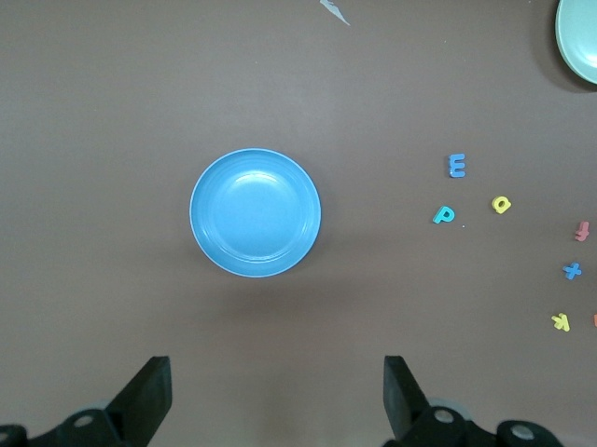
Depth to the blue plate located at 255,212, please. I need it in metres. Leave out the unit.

0.567

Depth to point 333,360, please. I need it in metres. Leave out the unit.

0.625

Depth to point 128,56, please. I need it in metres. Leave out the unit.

0.520

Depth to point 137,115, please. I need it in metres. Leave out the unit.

0.535

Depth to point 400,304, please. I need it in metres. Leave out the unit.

0.613

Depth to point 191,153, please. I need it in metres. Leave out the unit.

0.550

